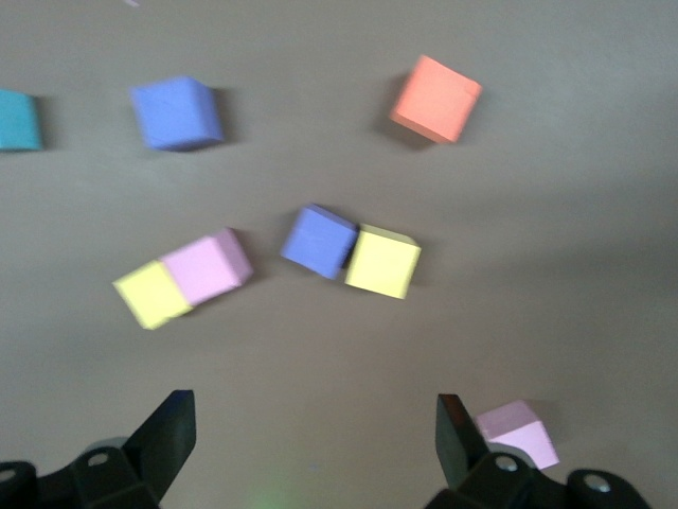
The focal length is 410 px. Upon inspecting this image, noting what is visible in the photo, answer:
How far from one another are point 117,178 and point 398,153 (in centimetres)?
33.2

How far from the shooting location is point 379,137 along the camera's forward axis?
0.468m

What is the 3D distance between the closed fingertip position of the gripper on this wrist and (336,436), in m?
0.427

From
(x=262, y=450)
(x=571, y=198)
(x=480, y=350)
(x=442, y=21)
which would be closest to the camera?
(x=442, y=21)

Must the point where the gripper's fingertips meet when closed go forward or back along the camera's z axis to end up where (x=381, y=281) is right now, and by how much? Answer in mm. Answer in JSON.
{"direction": "forward", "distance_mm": 275}

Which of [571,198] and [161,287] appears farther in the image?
[571,198]

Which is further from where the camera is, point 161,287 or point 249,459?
point 249,459

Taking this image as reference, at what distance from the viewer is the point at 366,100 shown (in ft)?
1.505

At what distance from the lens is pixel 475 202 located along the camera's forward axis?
482 millimetres

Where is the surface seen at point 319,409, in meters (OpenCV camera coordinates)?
(-0.030, 0.200, 0.544)

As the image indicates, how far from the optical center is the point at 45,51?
45.1cm

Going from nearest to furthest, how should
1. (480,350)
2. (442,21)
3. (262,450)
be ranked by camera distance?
(442,21) < (480,350) < (262,450)

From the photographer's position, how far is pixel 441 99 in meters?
0.401

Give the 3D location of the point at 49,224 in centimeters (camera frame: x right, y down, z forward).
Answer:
(-35.6, -4.2, 49.4)

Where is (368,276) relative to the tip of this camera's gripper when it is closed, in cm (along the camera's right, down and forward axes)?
(3.8, -4.4, 27.4)

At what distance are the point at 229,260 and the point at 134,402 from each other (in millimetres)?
261

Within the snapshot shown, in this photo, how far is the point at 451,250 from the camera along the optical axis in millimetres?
495

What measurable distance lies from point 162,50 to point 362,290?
1.163 feet

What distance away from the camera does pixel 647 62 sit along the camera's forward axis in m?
0.445

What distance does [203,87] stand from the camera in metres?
0.441

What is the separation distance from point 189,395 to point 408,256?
314mm

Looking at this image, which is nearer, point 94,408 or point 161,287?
point 161,287

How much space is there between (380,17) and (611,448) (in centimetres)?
62.0

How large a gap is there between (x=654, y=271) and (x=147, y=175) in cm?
62.1

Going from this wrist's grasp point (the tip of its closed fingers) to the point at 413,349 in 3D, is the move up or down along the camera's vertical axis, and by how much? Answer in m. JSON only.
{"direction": "down", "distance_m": 0.053}

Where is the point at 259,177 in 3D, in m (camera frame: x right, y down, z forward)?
(-0.097, -0.095, 0.479)

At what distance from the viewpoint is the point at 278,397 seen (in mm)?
541
